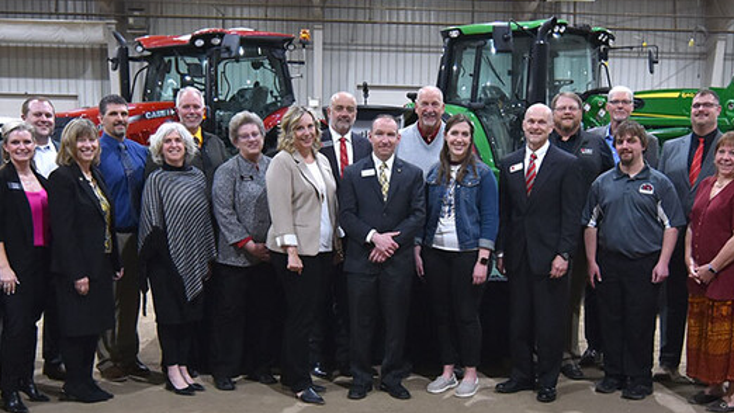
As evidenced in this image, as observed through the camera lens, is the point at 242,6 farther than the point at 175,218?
Yes

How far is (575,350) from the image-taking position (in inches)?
213

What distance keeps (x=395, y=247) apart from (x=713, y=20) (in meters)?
17.4

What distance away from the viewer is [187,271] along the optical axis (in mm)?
4687

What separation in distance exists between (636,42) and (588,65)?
42.9ft

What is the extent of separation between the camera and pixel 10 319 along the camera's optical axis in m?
4.43

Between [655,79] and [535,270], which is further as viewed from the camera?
[655,79]

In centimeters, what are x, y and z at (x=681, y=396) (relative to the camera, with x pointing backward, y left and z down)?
(-465, -193, 117)

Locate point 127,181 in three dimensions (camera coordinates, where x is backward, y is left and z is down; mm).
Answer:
(-5023, 1458, -147)

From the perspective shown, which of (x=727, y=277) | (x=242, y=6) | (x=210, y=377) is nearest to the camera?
(x=727, y=277)

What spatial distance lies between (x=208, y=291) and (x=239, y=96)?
5.34m

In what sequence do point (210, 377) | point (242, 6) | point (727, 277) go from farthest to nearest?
1. point (242, 6)
2. point (210, 377)
3. point (727, 277)

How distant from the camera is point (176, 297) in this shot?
476 cm

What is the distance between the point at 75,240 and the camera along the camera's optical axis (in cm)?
443

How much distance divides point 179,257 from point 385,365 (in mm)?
1373

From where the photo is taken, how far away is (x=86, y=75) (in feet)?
65.3

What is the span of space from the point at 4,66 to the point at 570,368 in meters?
18.6

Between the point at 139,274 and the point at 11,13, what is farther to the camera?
the point at 11,13

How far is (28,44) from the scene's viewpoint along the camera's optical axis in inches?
727

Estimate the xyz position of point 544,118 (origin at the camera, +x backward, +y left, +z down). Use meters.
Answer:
(-4.54, -1.05, -0.51)

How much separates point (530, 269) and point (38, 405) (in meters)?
2.92

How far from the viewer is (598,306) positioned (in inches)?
185

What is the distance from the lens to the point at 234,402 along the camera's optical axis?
15.2ft
